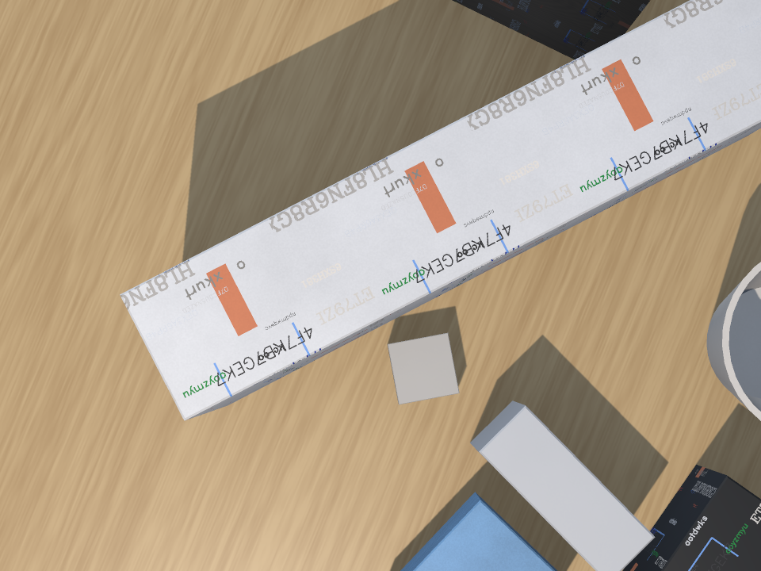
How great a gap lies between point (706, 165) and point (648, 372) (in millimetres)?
108

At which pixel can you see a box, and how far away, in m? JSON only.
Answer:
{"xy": [562, 488], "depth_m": 0.732}

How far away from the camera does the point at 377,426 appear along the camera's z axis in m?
0.807

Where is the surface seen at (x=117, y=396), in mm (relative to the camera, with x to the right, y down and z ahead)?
(-131, 55, 807)

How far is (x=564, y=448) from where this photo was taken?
0.733 m

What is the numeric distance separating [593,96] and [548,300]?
0.197 metres

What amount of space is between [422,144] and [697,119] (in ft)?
0.354

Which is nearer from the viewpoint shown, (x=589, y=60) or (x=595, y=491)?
(x=589, y=60)

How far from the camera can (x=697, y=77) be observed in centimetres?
63.0

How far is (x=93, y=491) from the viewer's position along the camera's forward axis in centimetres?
80.5

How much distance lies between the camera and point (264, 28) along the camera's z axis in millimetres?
815

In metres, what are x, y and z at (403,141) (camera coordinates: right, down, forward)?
(0.011, -0.072, 0.812)

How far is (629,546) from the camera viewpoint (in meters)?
0.731

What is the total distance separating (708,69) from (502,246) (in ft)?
0.347

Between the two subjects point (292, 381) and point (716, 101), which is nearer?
point (716, 101)

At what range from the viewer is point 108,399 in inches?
31.77

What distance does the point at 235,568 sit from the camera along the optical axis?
0.804 metres

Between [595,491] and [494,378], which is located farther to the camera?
[494,378]
